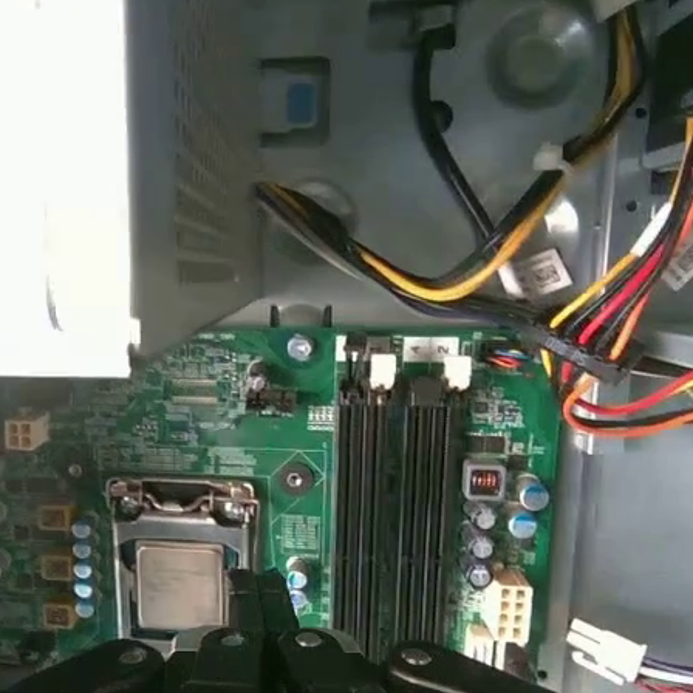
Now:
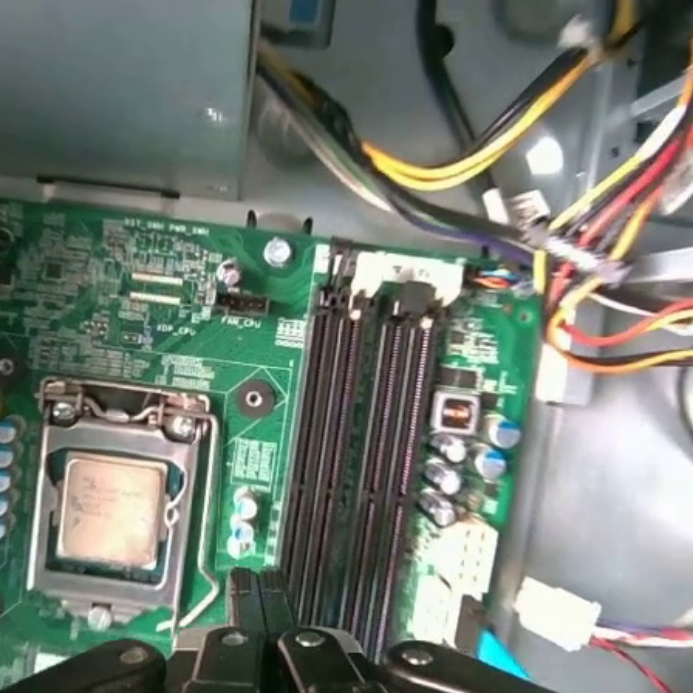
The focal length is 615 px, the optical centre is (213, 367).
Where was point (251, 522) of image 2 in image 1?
[303, 589]
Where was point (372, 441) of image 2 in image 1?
[405, 512]
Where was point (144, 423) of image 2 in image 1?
[197, 511]
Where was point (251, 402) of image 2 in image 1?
[292, 483]
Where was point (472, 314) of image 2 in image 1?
[494, 384]
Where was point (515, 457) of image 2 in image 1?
[549, 514]
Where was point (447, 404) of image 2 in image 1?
[475, 474]
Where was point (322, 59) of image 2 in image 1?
[324, 153]
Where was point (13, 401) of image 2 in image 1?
[85, 499]
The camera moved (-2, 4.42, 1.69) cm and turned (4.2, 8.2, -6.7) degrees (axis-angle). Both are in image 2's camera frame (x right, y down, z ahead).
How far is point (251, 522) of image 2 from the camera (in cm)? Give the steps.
Match in image 1: (303, 589)
Lens distortion: small
Corrected for the turn = (303, 589) rotated by (-4.2, -8.2, 6.7) degrees = (186, 644)
Disparity in y = 644 - 522 = 122 px
Pixels from centre = 644 - 367 = 277 px
Depth = (focal length * move down - pixels from centre * move ahead) / disparity = (615 * 4.42 - 277 * 1.69) / 122 = (2718.3 - 468.13) / 122 = 2250.17 / 122 = 18.4 cm
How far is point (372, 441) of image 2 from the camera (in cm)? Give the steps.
Match in image 1: (405, 512)
Lens distortion: small
Corrected for the turn = (405, 512) rotated by (-4.2, -8.2, 6.7) degrees = (295, 571)
Disparity in y = 571 - 441 = 130 px
Pixels from centre = 571 - 367 = 204 px
Depth = (focal length * move down - pixels from centre * move ahead) / disparity = (615 * 4.42 - 204 * 1.69) / 130 = (2718.3 - 344.76) / 130 = 2373.54 / 130 = 18.3 cm
